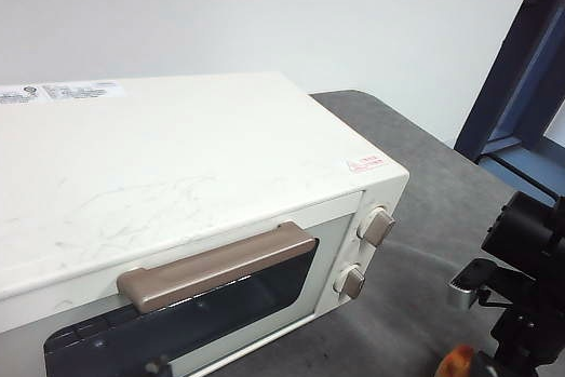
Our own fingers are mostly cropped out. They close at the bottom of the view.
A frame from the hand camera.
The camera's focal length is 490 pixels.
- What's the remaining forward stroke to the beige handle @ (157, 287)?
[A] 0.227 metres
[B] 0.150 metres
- [B]
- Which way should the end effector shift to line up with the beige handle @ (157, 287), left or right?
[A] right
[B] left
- [B]
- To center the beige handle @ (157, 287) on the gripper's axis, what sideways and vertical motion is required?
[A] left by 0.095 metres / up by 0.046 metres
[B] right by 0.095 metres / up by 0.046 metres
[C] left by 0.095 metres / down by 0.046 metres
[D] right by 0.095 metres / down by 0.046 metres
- [C]
